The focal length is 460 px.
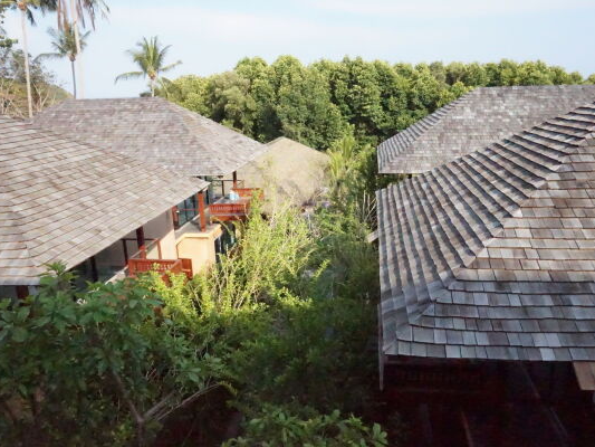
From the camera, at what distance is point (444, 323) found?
15.1ft

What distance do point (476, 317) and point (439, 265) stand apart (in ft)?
3.23

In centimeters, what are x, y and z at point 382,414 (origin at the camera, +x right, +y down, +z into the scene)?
(133, 298, 711)

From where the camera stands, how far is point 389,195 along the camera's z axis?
10.5m

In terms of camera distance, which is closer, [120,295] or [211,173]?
[120,295]

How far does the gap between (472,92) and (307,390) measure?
1769cm

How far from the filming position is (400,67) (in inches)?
1399

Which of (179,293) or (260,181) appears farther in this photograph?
(260,181)

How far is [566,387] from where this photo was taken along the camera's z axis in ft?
19.7

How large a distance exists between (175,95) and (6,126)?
3129 cm

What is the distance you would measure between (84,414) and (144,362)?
0.71 m

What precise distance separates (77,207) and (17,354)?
6012 millimetres

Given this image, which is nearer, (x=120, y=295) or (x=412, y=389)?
(x=120, y=295)

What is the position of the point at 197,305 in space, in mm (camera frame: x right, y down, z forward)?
(-2446, 1998, 11155)

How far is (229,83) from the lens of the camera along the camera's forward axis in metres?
34.8

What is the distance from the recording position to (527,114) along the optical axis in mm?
18995

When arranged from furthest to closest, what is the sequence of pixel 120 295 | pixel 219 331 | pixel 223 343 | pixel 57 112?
pixel 57 112
pixel 219 331
pixel 223 343
pixel 120 295

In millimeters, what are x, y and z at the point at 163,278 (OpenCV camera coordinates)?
(-3173, 1308, 10867)

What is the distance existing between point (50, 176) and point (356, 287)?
265 inches

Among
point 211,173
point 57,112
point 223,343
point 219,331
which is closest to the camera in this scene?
point 223,343

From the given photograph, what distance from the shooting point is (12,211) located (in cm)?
779

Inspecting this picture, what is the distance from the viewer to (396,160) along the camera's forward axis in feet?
55.9

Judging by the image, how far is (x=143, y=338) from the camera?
4238mm
